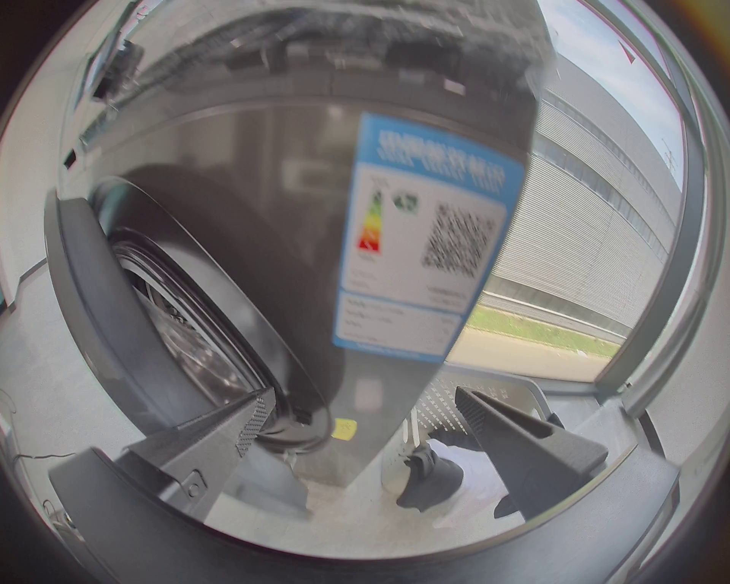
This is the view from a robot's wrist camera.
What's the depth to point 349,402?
Estimated at 7.0 inches.
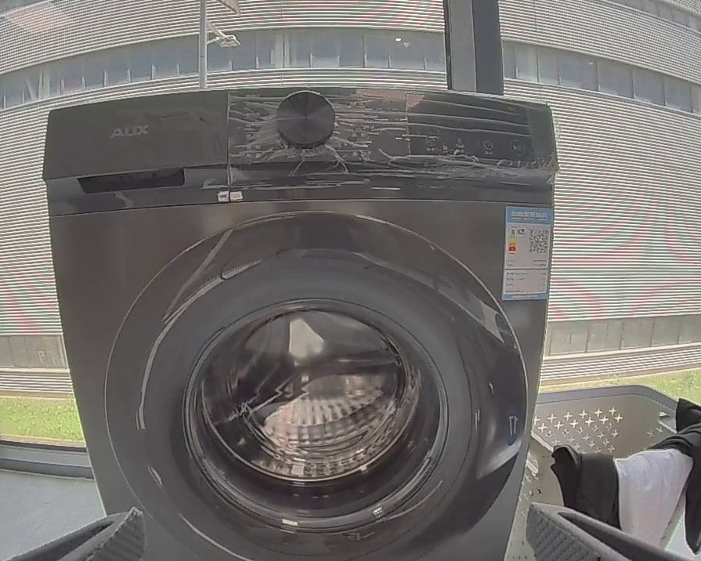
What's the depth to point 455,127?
Estimated at 17.5 inches.
